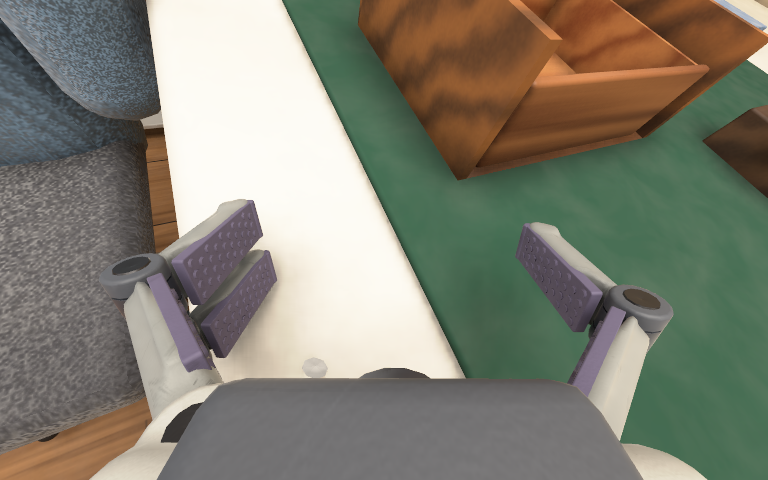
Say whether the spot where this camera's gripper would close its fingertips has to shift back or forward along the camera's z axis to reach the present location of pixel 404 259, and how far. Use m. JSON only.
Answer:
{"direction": "forward", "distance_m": 0.035}

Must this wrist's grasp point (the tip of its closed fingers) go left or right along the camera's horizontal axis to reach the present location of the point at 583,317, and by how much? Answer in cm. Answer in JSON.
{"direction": "right", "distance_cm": 6.2}

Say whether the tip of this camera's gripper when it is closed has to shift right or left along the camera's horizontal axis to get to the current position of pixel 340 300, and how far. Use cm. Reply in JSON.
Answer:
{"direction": "left", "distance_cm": 2.7}

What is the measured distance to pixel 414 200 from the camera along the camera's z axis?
0.593 ft

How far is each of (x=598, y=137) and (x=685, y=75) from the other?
0.205 feet

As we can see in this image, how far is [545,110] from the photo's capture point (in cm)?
17.5

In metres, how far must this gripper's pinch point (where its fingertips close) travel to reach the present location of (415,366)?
0.065

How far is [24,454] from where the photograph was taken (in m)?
0.610

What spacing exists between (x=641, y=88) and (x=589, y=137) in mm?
45

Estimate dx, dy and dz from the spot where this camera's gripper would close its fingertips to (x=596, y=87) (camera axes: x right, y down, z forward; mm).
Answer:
(131, -97, 43)

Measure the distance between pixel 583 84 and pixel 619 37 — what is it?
0.166 meters

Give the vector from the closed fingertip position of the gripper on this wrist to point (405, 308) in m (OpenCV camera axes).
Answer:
(0.009, 0.038, 0.020)

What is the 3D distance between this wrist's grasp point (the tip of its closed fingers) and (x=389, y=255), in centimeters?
3.5

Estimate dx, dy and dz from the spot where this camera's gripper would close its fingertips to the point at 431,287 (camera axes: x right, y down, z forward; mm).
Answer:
(23, 26, 21)

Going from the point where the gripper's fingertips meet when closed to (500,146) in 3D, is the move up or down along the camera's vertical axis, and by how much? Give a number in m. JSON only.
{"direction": "up", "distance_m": 0.065}

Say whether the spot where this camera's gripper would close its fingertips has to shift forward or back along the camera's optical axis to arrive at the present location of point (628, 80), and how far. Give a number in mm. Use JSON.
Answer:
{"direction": "forward", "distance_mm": 51}

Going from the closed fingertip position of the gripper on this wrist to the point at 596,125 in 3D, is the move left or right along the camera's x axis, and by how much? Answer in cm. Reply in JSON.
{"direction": "right", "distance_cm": 16.8}

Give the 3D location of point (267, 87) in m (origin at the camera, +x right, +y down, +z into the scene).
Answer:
(-0.090, -0.118, 0.215)

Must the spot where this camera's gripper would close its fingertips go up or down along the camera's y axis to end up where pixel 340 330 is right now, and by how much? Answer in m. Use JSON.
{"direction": "down", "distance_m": 0.046}

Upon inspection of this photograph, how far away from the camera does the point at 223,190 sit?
16.5cm
